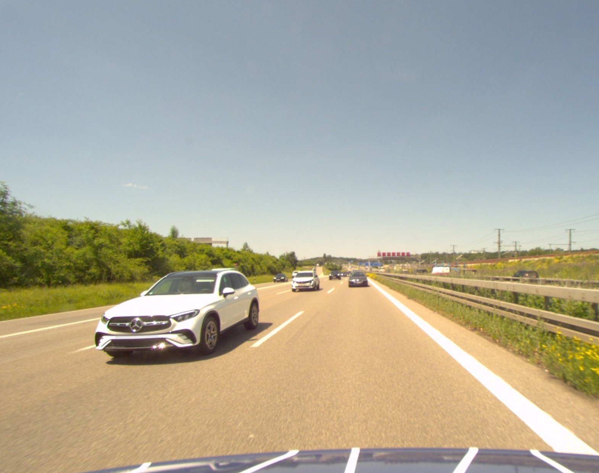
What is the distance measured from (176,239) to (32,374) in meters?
48.1

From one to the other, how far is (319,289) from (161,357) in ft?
73.4

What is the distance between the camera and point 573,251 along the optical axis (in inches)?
1965

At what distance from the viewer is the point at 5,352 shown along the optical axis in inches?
360

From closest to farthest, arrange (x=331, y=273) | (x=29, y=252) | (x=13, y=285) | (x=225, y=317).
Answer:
(x=225, y=317)
(x=13, y=285)
(x=29, y=252)
(x=331, y=273)

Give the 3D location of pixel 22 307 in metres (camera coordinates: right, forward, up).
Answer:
(-13.89, 20.38, -3.81)

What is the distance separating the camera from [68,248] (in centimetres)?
3147

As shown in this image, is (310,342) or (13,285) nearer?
(310,342)

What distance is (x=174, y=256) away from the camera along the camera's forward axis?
45899 millimetres

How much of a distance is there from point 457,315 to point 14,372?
32.9 ft

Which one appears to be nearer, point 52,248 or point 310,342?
point 310,342

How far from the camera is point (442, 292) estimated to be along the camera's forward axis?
11908mm

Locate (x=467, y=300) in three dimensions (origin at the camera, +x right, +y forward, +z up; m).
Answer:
(4.84, 9.19, -1.81)

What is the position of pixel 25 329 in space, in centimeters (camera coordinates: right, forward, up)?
(-907, 1334, -326)

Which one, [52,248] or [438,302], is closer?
[438,302]

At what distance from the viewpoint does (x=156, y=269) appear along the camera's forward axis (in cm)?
4202

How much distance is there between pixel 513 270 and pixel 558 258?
6.91m

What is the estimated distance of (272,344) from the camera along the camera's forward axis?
8.10 meters

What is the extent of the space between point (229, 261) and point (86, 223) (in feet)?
92.2

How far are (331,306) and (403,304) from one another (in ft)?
10.9

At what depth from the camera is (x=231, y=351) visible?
761 cm

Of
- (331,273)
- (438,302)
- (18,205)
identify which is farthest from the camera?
(331,273)

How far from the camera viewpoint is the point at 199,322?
6.58 m
